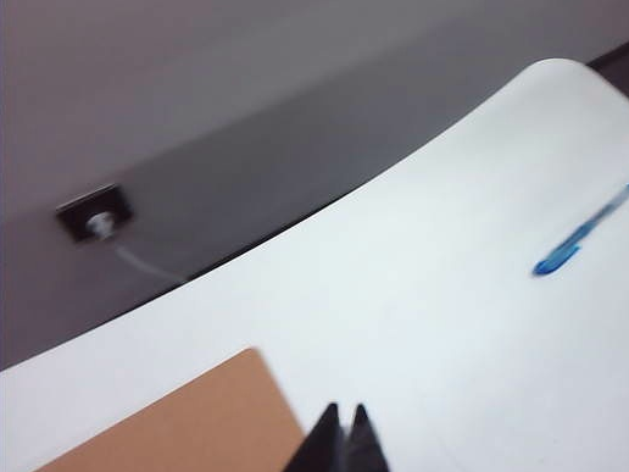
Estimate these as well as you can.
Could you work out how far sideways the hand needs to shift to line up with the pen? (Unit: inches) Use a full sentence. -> The lateral shift required before the jaws line up with the pen is 5.6 inches to the right.
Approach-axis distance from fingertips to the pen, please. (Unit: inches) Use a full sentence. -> The remaining forward travel before the fingers are even with the pen is 13.0 inches.
